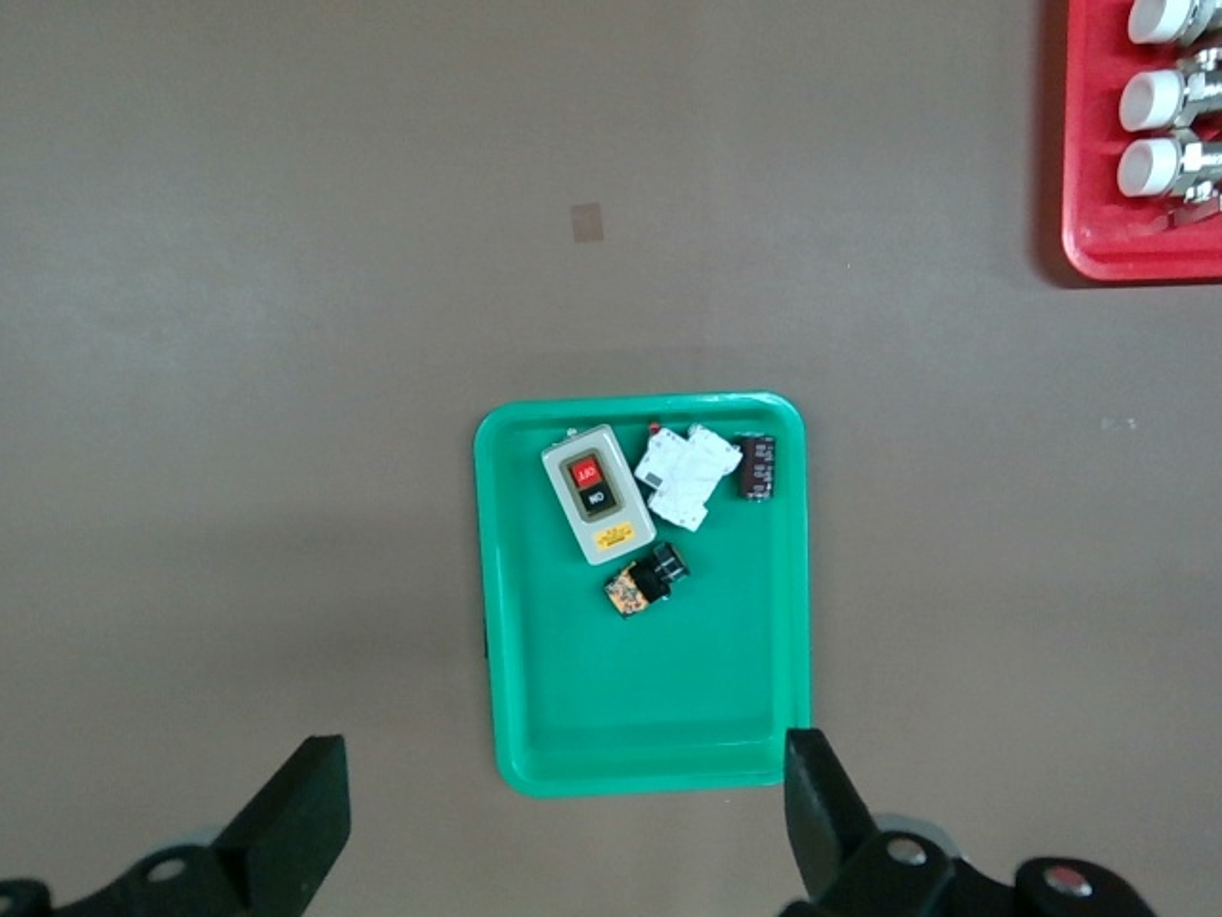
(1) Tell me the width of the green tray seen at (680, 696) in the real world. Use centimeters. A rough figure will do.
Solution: 26cm
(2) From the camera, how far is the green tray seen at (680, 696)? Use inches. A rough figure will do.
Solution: 25in
